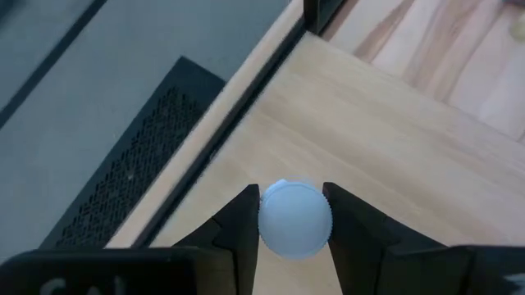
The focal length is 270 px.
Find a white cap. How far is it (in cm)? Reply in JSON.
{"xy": [294, 210], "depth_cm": 9.1}
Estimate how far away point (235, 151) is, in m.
0.18
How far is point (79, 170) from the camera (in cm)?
121.6
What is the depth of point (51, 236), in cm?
51.8
